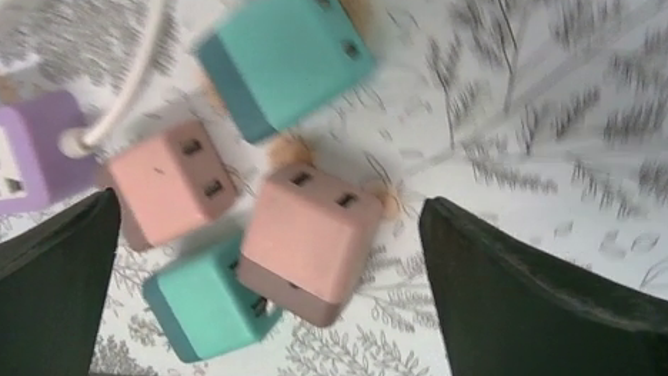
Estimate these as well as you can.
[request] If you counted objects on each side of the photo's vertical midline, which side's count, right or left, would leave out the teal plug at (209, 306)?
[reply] right
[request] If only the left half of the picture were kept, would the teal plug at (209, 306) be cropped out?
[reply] no
